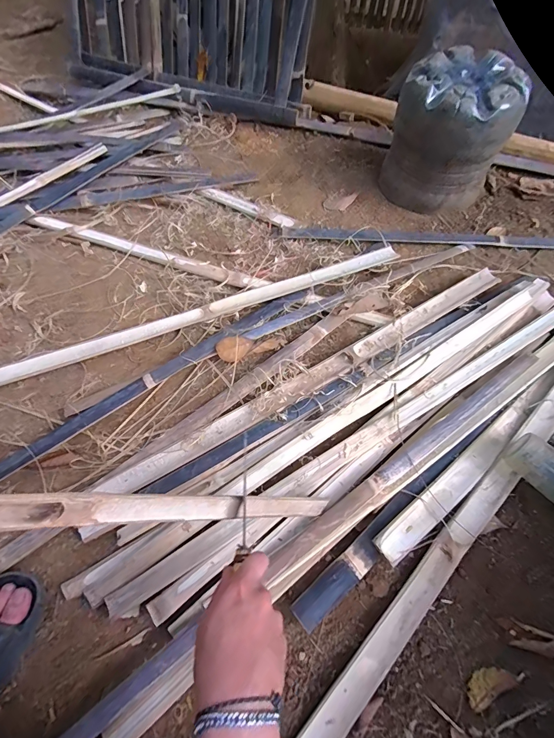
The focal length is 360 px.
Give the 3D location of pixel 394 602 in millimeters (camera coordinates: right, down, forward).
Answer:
(159, 317, 485)

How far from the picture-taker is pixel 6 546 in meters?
0.53

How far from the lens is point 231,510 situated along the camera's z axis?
1.273ft

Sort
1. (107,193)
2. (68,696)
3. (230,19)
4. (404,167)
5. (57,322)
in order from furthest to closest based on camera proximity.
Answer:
(230,19), (107,193), (404,167), (57,322), (68,696)

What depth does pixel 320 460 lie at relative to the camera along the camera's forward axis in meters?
0.56

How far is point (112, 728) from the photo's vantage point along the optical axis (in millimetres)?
422

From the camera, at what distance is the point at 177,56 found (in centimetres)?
111.1

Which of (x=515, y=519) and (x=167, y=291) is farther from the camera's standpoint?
(x=167, y=291)

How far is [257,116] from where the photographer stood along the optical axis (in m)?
1.04

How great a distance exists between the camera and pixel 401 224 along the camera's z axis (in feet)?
2.80

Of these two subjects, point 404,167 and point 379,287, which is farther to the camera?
point 404,167

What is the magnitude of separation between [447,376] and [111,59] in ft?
4.88

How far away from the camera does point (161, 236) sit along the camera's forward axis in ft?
2.74

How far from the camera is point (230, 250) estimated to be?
2.722 ft

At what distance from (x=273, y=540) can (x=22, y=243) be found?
2.683ft

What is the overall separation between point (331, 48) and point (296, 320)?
1.15 m

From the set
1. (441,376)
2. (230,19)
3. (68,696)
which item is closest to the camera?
(68,696)

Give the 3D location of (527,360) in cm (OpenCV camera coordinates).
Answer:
(44.0, -1.6, 62.8)

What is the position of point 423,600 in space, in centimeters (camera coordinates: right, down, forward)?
(19.6, 31.2, 48.1)

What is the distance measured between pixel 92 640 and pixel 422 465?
525 mm

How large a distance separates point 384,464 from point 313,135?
938 millimetres

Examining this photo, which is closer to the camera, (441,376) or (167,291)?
(441,376)

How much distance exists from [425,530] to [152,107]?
1.34 metres
